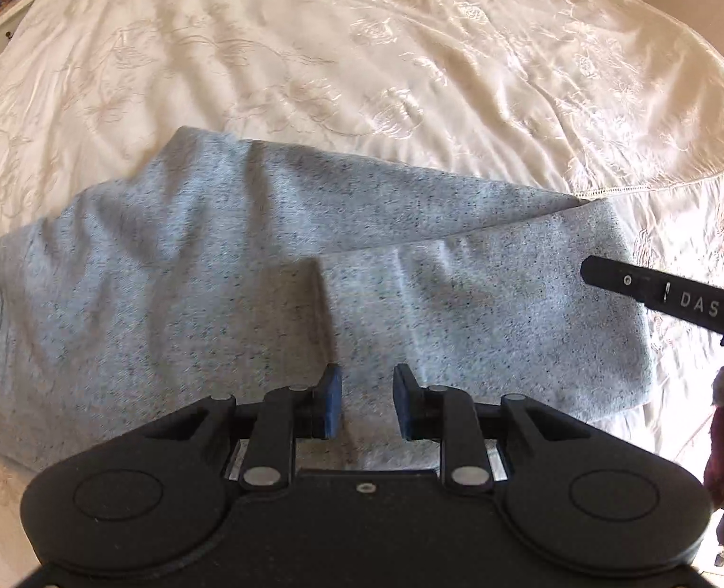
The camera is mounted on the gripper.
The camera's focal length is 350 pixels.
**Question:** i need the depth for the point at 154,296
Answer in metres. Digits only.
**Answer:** 0.203

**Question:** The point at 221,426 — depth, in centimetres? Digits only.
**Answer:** 8.2

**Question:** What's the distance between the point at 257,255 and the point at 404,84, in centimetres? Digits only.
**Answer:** 21.6

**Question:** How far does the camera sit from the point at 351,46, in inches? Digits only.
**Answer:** 11.8

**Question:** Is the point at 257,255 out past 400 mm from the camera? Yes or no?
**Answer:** no

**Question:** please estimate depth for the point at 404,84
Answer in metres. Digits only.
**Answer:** 0.290

